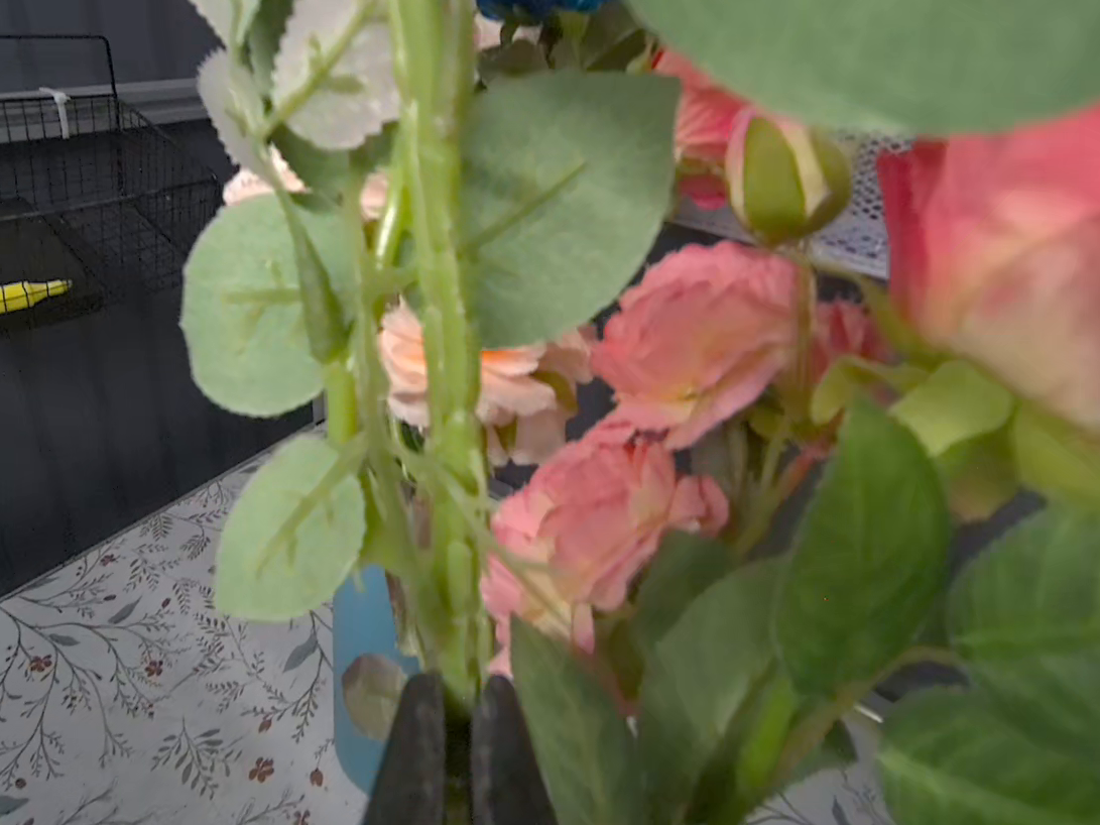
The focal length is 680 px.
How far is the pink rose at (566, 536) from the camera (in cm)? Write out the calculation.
Actual span ~ 3.5 cm
Edges: (522, 488), (625, 598)
Span in pixels = sqrt((625 - 522)**2 + (598 - 488)**2) = 151 px
Depth = focal length * actual span / span in pixels = 680 * 3.5 / 151 = 15.8 cm
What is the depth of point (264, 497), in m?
0.09
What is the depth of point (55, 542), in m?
0.68
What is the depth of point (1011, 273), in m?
0.09
